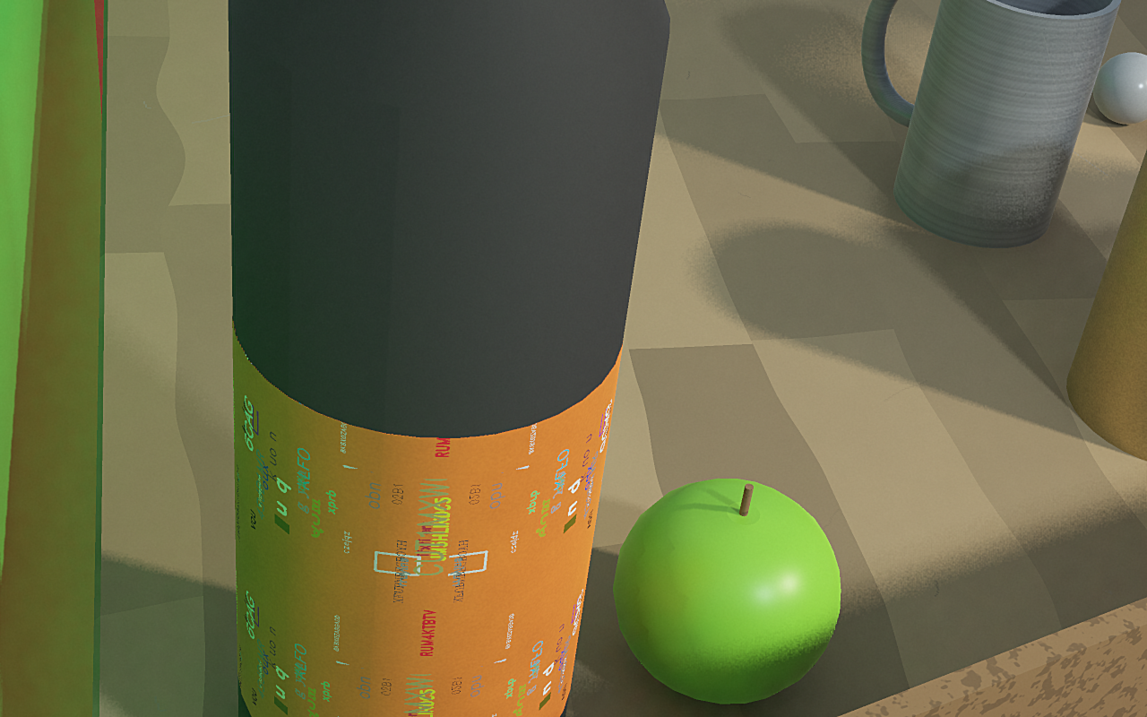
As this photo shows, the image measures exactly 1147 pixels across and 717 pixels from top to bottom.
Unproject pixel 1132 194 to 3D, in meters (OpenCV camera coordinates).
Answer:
(0.193, -0.057, 0.621)

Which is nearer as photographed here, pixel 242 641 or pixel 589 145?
pixel 589 145

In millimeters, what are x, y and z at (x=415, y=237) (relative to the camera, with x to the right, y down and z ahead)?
(-30, -23, 341)

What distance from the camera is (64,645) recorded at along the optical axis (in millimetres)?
842

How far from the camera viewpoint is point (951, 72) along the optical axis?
707 millimetres

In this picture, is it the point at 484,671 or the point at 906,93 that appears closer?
the point at 484,671

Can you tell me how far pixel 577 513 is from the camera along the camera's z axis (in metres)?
0.412

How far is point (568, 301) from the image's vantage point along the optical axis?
1.190 feet

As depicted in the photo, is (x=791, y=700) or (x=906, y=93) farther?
(x=906, y=93)

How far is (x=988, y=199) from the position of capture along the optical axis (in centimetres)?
72.5

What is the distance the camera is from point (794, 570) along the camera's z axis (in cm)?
49.7

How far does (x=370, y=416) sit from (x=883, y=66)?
0.458 metres

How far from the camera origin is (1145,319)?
2.018 feet

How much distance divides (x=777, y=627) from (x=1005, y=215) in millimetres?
296

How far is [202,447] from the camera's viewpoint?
593 mm

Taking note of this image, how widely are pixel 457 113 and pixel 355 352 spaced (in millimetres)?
61

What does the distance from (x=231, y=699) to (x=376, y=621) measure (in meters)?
0.124
